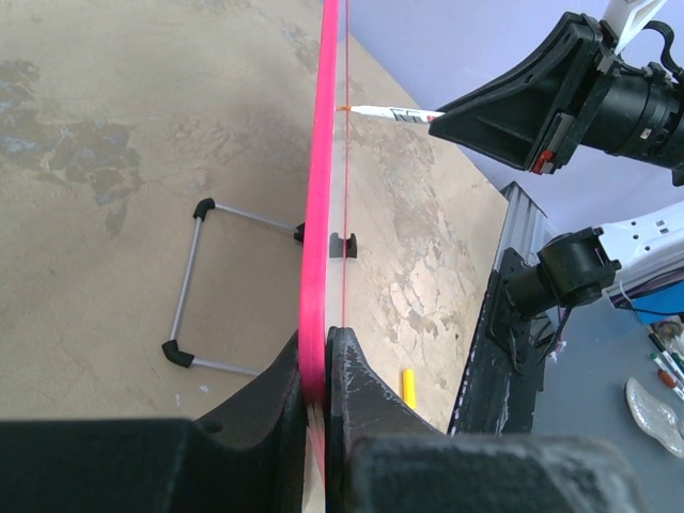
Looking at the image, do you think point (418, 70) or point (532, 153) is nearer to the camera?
point (532, 153)

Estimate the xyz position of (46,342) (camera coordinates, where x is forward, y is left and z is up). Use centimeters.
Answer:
(30.5, 19.5, -5.7)

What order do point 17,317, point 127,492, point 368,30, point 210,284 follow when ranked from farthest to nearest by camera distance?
1. point 368,30
2. point 210,284
3. point 17,317
4. point 127,492

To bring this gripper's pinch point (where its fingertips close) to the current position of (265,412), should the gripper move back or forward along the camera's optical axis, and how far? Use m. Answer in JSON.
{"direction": "back", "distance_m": 0.067}

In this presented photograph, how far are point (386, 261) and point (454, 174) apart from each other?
0.289 meters

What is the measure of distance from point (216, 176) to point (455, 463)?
0.453 metres

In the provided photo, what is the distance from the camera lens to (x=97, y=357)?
0.318m

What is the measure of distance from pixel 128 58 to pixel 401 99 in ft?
1.468

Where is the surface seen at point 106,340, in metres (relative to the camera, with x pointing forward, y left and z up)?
(0.326, 0.167, -0.059)

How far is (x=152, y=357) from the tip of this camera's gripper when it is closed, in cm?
23.9

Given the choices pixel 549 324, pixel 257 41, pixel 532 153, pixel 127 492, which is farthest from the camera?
pixel 549 324

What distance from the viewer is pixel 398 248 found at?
57.6 cm

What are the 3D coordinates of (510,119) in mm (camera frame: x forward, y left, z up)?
(338, -125, 102)

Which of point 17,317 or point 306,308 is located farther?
point 17,317

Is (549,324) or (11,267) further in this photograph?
(549,324)

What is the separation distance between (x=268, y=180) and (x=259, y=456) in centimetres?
46.0

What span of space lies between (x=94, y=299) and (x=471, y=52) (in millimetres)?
693

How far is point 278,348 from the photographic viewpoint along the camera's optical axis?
406 mm

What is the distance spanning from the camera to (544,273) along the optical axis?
0.602 meters

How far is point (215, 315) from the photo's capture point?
0.385 meters

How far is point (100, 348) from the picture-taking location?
0.322 m

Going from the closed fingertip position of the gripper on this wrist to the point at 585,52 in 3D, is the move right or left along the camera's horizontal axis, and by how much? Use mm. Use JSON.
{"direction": "right", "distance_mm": 160}

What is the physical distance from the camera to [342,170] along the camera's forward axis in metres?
0.564

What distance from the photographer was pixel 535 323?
2.195 feet

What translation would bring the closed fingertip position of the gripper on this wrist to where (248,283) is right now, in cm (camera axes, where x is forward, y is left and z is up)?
(27.1, 8.0, 0.2)

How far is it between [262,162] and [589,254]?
0.404 metres

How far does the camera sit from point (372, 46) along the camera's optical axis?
2.705ft
